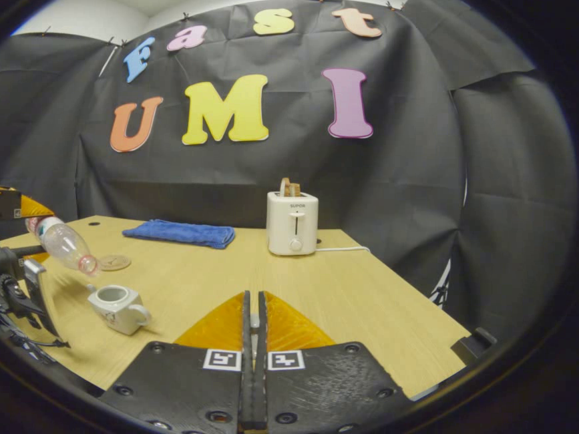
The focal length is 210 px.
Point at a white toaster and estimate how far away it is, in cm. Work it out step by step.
Pixel: (292, 211)
Edges: (266, 223), (317, 224)
Span in the image = sqrt((317 - 266)**2 + (224 - 223)**2) = 51 px
Actual span ~ 12.8 cm
Depth = focal length * actual span / span in the image = 210 * 12.8 / 51 = 52.7 cm
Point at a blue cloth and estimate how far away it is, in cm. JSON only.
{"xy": [194, 234], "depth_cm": 62.1}
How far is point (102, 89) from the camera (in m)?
0.862
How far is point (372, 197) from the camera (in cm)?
65.6
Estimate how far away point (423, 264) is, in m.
0.566
